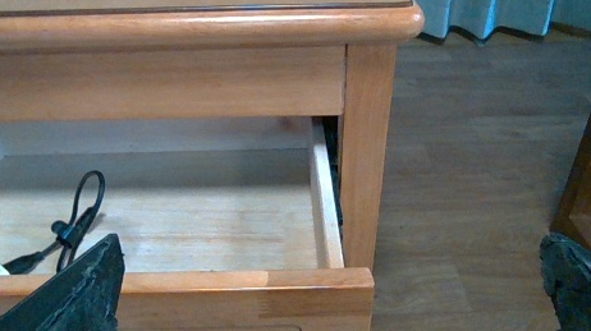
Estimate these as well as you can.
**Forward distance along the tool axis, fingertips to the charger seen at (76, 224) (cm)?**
Approx. 27.7 cm

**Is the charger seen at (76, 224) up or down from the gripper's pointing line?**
Down

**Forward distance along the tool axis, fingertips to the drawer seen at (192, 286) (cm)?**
Approx. 11.7 cm

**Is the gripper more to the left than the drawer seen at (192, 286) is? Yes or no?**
No

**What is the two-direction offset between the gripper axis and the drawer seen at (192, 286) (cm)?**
5.6 cm to the left, 13.7 cm down

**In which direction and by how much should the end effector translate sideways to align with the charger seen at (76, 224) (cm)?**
19.5 cm to the left

